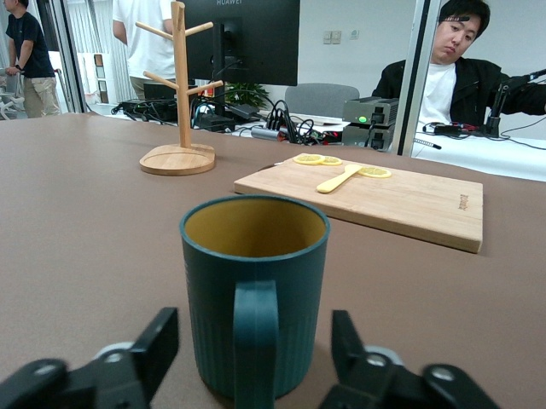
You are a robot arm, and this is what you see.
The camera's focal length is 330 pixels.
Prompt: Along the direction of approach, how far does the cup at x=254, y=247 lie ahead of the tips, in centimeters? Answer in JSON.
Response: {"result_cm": 6.8}

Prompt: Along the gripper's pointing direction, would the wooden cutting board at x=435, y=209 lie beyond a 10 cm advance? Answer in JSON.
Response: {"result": true}

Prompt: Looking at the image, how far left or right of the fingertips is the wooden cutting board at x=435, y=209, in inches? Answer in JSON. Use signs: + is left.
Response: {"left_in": -8.5}

